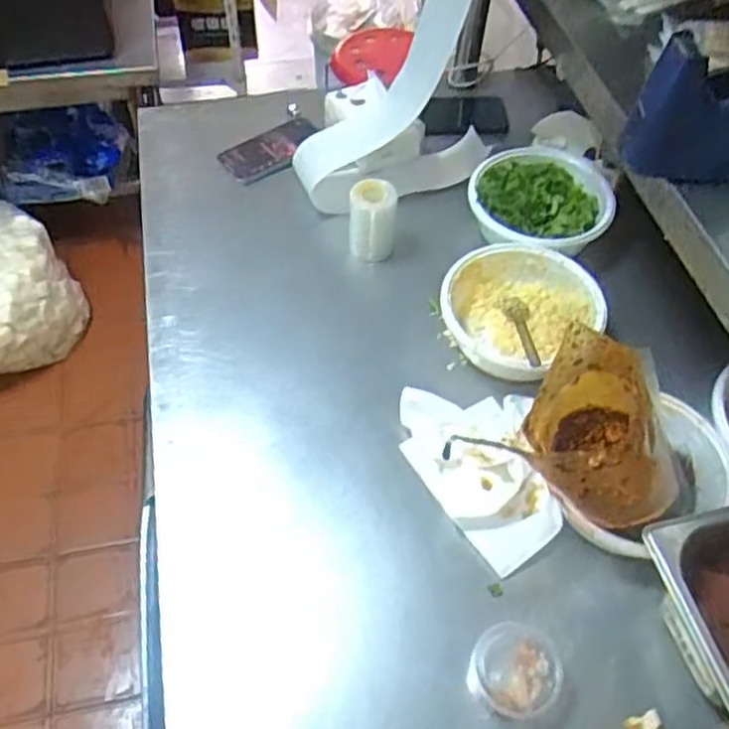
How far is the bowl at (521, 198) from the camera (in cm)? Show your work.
Endpoints: (467, 200), (615, 200)
True size ≈ 18.1 cm
Apparent size = 615 - 467 = 148 px
Focal length ≈ 740 px
Depth = focal length · true size / apparent size = 740 · 18.1 / 148 = 90.5 cm
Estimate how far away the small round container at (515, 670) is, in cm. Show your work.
Endpoints: (515, 621), (515, 719)
True size ≈ 7.9 cm
Apparent size = 719 - 621 = 98 px
Depth = focal length · true size / apparent size = 740 · 7.9 / 98 = 59.7 cm
